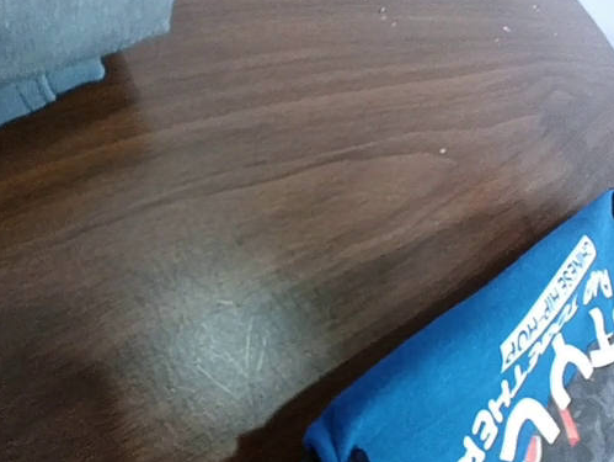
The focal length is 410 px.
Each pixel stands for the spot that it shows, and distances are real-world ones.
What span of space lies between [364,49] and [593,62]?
342mm

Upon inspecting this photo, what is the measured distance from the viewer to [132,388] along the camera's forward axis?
11.1 cm

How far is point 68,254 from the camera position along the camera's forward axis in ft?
0.386

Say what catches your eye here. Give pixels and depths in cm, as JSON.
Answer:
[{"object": "blue T-shirt", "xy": [518, 401], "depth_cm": 13.0}, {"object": "grey garment", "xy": [26, 19], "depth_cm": 7.7}]

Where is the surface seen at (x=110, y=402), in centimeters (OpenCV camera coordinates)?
(-6.0, 5.0, 10.7)

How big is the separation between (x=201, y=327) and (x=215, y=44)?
12.0 cm

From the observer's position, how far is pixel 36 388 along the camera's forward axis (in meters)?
0.100

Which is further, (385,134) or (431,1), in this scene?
(431,1)

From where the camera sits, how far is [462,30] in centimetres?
25.3

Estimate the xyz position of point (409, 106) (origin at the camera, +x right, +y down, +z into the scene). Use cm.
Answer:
(5.1, -6.3, 19.9)

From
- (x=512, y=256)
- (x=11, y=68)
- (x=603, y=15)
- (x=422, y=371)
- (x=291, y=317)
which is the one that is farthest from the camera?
(x=603, y=15)

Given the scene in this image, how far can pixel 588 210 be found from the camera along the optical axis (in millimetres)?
193

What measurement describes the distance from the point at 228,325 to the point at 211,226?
0.034 metres

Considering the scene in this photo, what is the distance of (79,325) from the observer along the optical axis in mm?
112

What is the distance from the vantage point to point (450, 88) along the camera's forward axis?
21.9 centimetres

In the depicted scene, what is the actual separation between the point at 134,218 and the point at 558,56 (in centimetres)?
37.8

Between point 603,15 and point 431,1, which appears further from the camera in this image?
point 603,15

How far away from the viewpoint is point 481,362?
0.126 m
